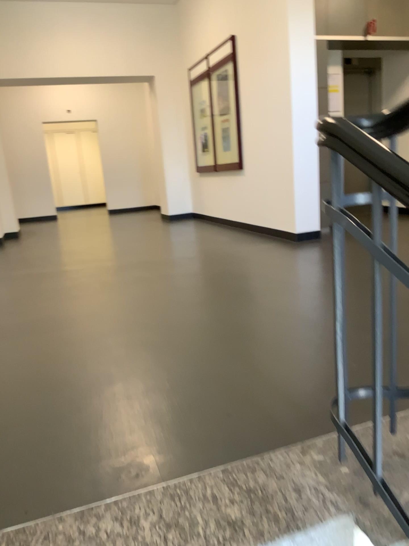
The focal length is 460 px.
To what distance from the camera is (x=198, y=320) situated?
8.88 feet

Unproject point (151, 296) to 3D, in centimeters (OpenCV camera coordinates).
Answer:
(-37, 21, 327)

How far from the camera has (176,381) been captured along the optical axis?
191cm

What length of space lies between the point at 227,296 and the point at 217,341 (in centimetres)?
80

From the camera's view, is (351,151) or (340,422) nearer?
(351,151)

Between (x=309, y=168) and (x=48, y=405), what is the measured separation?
146 inches

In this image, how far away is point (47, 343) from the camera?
8.18 ft

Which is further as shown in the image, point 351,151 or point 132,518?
point 132,518

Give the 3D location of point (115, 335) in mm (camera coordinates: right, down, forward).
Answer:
(-493, 378, 2555)

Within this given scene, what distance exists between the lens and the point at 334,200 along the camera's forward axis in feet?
3.69

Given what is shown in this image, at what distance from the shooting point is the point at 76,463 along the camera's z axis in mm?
1406

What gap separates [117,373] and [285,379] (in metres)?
0.74

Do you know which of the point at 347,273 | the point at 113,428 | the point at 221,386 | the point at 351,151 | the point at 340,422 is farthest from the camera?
the point at 221,386

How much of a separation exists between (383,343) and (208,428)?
2.47ft

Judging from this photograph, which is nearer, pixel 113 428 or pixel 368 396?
pixel 368 396

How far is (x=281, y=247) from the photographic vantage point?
460 centimetres

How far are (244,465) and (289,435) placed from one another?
212 mm

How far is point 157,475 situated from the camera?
132cm

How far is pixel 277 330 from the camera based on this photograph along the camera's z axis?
241 centimetres

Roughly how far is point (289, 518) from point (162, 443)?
489mm

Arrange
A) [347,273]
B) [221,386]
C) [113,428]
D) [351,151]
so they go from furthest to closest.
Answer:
[221,386] > [113,428] > [347,273] > [351,151]

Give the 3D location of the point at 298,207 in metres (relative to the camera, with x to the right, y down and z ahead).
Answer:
(0.99, -0.63, 4.80)

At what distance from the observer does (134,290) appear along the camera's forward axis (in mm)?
3467
